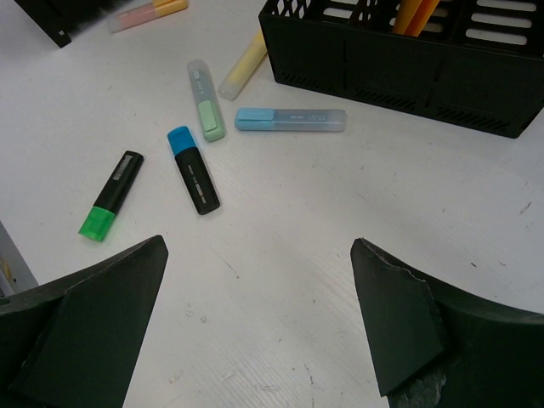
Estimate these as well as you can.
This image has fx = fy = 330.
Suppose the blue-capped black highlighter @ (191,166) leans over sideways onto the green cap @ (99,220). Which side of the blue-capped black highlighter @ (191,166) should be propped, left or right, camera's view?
left

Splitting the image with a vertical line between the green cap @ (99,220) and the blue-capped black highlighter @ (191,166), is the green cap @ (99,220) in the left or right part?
left

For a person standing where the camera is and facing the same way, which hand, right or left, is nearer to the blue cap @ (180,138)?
left

